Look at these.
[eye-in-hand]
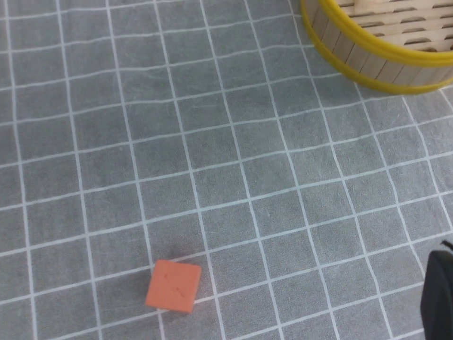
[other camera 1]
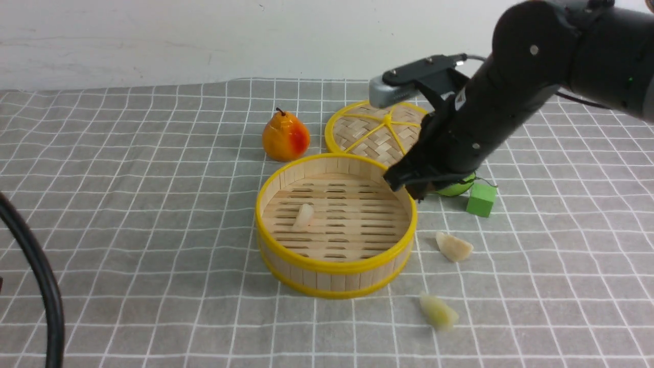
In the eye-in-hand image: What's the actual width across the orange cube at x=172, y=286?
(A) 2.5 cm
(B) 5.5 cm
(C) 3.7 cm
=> C
